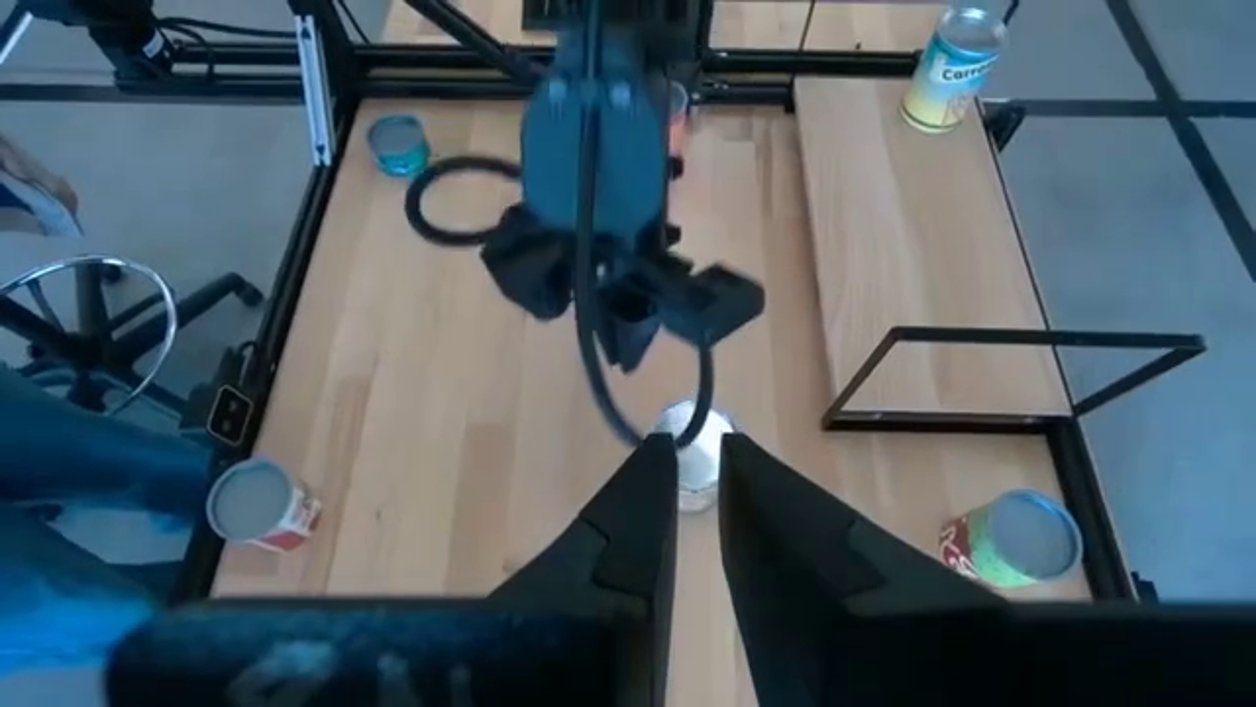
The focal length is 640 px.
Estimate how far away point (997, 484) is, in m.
0.552
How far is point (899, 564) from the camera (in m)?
0.062
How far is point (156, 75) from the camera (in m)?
0.752
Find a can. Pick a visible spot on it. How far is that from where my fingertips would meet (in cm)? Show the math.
Where the fingertips would meet: pixel (688, 456), depth ≈ 10.9 cm
Can: pixel (970, 36), depth ≈ 60.3 cm
Forward = object depth - fingertip depth = 60.3 - 10.9 = 49.4 cm
Right of the fingertips ≈ 31.9 cm
Down from the fingertips ≈ -31.6 cm
Total distance = √(forward² + right² + down²) = √(49.4² + 31.9² + (-31.6)²) = 66.8 cm
